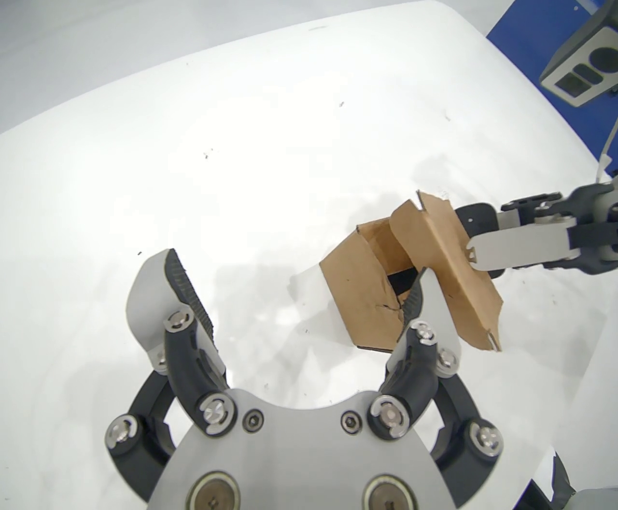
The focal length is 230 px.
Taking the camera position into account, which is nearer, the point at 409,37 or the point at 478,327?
the point at 478,327

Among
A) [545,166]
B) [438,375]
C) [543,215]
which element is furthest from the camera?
[545,166]

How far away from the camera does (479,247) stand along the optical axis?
129mm

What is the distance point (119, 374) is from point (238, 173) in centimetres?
19.3

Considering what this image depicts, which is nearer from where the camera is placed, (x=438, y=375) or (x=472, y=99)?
(x=438, y=375)

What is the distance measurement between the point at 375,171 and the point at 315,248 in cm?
12.1

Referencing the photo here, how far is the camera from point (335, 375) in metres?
0.191

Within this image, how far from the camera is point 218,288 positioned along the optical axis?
0.625 ft

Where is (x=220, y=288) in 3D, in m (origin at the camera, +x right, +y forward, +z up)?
(-0.067, 0.191, -0.022)

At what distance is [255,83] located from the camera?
0.259 meters

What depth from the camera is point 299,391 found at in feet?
0.598

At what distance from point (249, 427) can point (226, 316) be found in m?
0.138

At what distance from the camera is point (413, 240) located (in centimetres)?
12.6

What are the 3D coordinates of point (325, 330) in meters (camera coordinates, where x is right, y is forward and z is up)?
(0.021, 0.199, -0.060)

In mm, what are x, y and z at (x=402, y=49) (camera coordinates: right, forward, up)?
(157, 336, 328)

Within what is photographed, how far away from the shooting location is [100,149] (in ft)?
0.660

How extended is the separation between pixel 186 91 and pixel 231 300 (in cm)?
22.9

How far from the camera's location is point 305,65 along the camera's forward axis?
28.4 centimetres

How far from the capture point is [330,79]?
285 millimetres

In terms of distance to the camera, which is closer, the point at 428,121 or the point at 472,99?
the point at 428,121

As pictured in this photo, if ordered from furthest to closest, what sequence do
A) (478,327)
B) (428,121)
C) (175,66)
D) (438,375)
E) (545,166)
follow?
(545,166) > (428,121) > (175,66) > (478,327) > (438,375)

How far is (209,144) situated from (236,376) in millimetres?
215

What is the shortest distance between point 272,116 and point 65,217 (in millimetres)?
217
